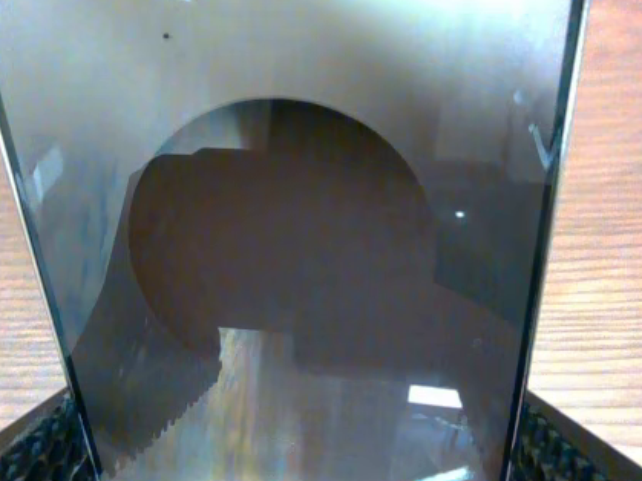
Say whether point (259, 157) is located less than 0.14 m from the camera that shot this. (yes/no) yes
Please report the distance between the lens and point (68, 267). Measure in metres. about 0.080 m
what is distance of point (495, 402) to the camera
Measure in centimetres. about 8.9 cm
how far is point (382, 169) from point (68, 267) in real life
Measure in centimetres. about 5.3 cm
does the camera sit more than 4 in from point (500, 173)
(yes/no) no
